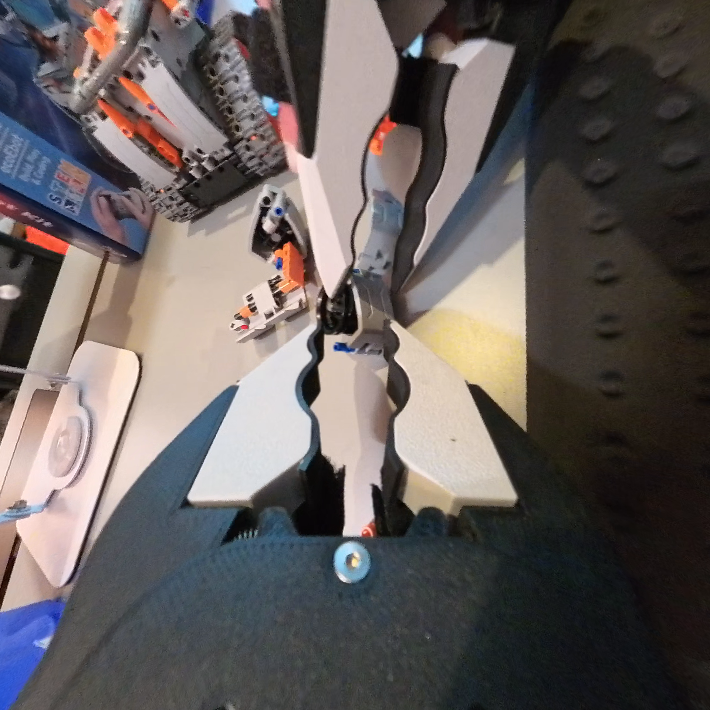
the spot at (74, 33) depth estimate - 29.8 centimeters
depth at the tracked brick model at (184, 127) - 21.5 centimeters
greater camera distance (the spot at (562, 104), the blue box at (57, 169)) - The blue box at (57, 169)
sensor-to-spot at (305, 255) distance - 21.4 centimeters
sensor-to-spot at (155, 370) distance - 28.7 centimeters
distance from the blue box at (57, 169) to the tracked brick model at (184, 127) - 18.2 centimeters
